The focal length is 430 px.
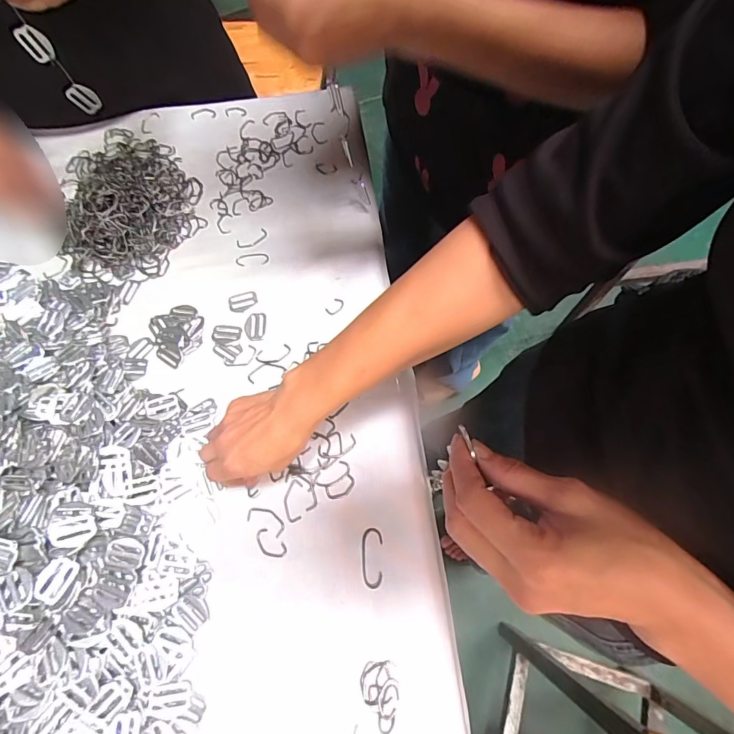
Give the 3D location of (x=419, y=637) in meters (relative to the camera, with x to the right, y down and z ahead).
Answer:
(0.045, 0.233, 0.369)

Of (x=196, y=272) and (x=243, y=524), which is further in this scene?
(x=196, y=272)

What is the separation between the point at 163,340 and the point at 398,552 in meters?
0.335

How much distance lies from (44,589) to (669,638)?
43.7cm

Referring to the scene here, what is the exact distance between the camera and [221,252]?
1.721ft

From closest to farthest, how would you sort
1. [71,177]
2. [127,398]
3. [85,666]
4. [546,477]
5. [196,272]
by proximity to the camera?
1. [546,477]
2. [85,666]
3. [127,398]
4. [196,272]
5. [71,177]

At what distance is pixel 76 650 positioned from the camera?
0.347 metres

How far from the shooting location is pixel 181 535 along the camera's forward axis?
1.318ft

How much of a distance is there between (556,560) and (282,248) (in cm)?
44.8

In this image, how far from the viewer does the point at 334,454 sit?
1.409ft

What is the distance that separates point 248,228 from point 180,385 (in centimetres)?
21.4

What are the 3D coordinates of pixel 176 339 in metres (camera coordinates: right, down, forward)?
(-0.211, -0.030, 0.474)

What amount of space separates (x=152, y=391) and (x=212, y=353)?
0.073 meters

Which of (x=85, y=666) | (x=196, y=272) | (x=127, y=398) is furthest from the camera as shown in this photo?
(x=196, y=272)

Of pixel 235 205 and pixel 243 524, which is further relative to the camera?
pixel 235 205

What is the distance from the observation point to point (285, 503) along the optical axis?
0.414 meters

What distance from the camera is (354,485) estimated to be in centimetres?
41.7

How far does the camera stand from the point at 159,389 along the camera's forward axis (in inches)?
17.95

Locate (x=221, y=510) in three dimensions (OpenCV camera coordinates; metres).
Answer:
(-0.140, 0.138, 0.412)

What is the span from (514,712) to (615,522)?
0.909 metres

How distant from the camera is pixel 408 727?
13.48 inches

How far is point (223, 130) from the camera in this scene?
1.969 feet

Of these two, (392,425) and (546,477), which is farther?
(392,425)
